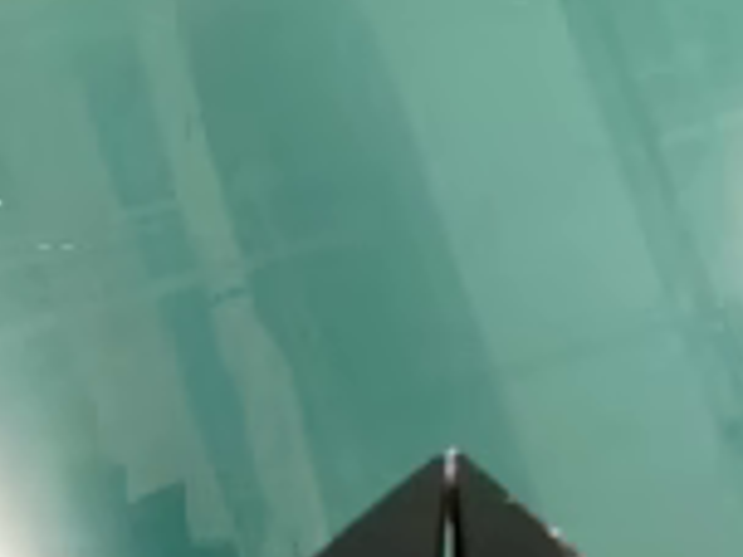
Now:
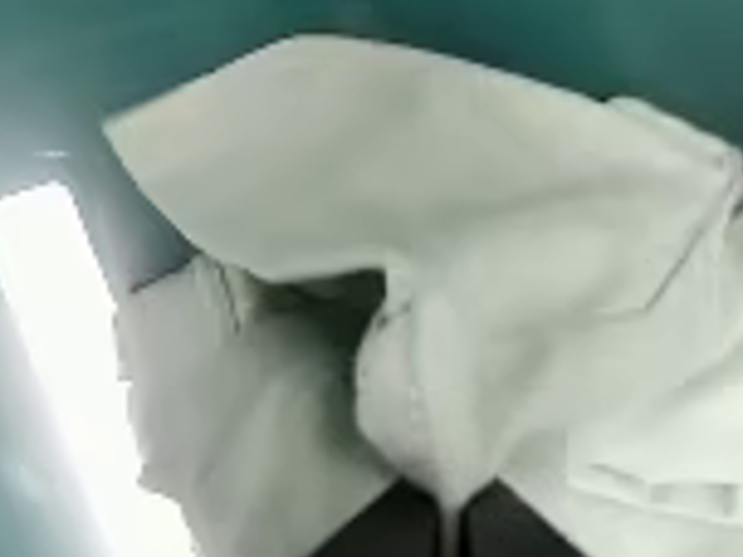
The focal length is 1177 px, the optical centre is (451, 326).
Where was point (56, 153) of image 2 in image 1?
out of view
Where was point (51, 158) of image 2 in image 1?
out of view
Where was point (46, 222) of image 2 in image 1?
out of view
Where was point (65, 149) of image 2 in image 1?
out of view
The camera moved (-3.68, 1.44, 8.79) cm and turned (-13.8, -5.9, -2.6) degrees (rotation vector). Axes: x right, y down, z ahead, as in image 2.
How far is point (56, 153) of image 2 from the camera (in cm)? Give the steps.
Same point in image 1: out of view, so can't triangulate
Depth ≈ 36.6 cm
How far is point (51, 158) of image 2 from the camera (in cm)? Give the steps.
Same point in image 1: out of view, so can't triangulate
Depth ≈ 36.6 cm
